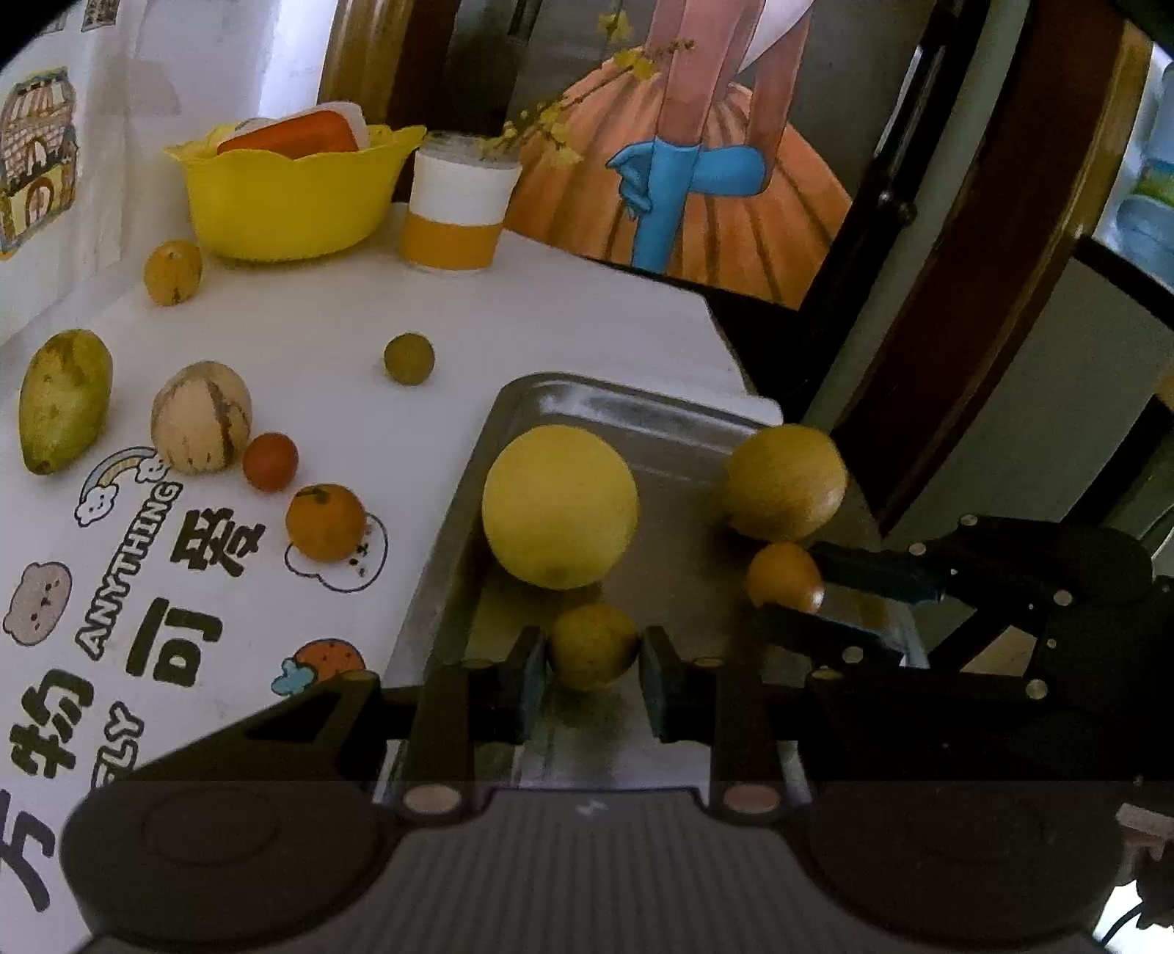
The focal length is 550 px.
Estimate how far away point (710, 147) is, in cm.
67.3
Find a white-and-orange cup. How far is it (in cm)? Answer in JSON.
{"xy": [462, 190], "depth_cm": 33.9}
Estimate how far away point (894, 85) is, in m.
0.601
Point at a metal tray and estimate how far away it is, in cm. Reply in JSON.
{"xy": [679, 577], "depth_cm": 22.4}
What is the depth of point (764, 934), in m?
0.035
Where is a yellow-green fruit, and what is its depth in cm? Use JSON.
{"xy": [560, 505], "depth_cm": 17.7}
